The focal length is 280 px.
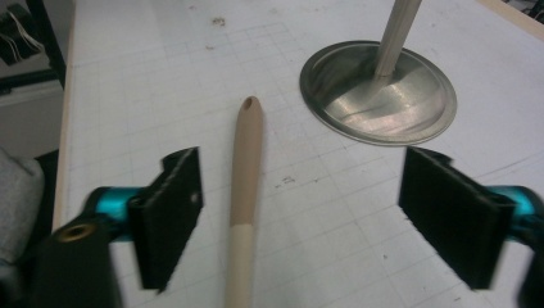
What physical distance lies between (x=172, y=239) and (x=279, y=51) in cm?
27.0

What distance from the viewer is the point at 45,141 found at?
105.5 cm

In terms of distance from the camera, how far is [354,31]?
0.329m

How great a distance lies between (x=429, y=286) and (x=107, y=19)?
0.436 m

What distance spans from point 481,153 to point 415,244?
0.106 meters

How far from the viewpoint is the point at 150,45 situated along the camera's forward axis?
31.8 centimetres

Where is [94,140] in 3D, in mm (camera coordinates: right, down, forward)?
(-152, -11, 237)

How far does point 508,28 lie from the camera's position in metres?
0.331

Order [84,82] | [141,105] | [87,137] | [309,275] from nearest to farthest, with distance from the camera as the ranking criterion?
[309,275], [87,137], [141,105], [84,82]

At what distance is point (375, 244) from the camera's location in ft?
0.599

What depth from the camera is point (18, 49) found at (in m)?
1.319

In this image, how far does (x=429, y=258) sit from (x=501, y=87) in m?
0.203

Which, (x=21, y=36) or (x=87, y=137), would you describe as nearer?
(x=87, y=137)

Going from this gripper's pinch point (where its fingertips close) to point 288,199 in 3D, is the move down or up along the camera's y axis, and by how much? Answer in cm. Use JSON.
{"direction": "down", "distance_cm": 2.7}

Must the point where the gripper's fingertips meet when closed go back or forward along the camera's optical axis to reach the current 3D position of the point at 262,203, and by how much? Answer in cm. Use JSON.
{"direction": "forward", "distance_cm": 8.8}

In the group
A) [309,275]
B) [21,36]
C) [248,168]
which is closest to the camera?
[309,275]

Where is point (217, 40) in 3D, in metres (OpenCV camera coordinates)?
(-0.063, -0.131, 0.321)

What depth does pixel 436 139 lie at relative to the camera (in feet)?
0.764

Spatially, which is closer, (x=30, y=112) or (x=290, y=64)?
(x=290, y=64)

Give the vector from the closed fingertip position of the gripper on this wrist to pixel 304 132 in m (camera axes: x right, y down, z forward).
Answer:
(0.019, -0.024, 0.126)

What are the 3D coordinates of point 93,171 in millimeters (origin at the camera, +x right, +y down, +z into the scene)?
(-141, 14, 218)

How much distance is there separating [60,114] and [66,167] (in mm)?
1157

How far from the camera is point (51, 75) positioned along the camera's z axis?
123.3cm

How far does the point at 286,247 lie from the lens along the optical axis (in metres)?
0.182

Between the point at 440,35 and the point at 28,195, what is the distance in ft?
1.548

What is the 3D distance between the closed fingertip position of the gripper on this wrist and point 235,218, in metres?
0.090

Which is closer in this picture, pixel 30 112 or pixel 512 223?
pixel 512 223
